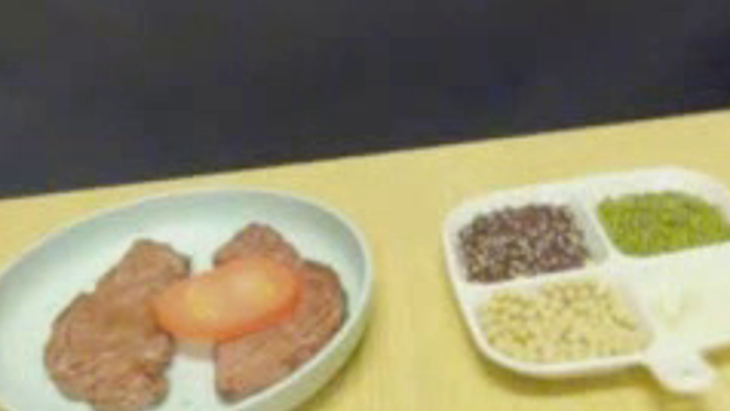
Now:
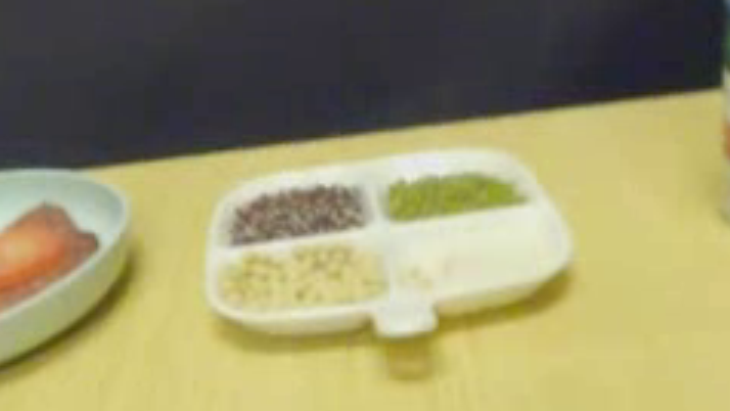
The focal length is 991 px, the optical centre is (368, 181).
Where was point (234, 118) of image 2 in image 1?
[390, 108]
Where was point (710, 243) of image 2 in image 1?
out of view
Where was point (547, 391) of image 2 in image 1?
out of view
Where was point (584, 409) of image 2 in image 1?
out of view
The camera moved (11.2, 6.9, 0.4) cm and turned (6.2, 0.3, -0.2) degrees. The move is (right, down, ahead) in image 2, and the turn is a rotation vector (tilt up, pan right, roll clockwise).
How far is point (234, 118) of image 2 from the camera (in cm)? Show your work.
In image 1: (390, 108)
Lens distortion: too large to triangulate
Estimated depth ~ 73.8 cm
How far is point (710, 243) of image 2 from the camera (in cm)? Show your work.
In image 1: out of view, so can't triangulate
Estimated depth ~ 42.9 cm
